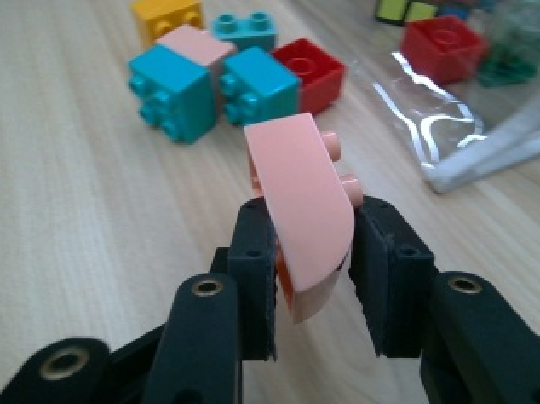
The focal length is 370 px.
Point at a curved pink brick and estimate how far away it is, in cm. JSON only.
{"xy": [304, 188], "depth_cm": 9.5}
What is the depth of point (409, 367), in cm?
12.4
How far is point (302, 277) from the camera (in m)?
0.086
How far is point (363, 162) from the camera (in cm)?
17.4
